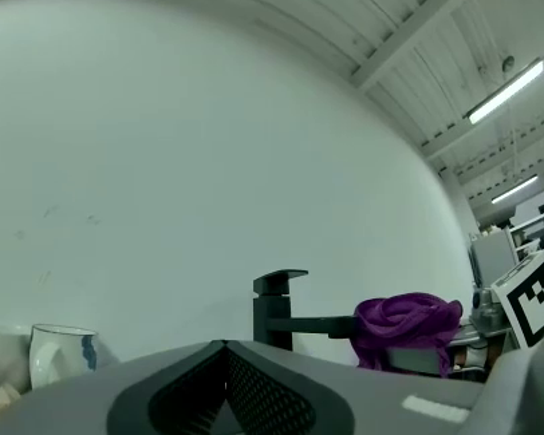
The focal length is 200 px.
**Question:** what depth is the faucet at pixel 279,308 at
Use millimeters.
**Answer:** Around 259 millimeters

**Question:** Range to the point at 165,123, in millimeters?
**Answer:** Around 379 millimeters

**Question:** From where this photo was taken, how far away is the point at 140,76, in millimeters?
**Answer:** Around 406 millimeters

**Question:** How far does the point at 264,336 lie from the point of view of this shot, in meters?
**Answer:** Around 0.240 meters

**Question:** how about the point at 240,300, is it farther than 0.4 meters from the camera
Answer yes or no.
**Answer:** No

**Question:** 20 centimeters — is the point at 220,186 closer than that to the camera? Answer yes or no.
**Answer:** No

